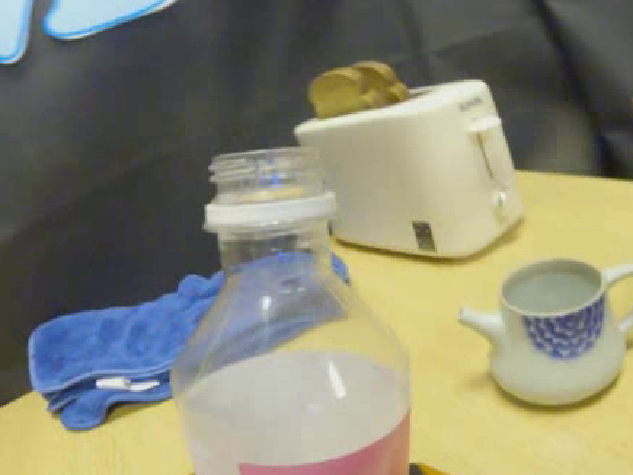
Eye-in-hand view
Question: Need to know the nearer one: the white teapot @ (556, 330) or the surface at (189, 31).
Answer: white teapot @ (556, 330)

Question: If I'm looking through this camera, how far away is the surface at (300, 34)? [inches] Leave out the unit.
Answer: 20

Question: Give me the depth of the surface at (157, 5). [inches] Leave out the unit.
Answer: 17

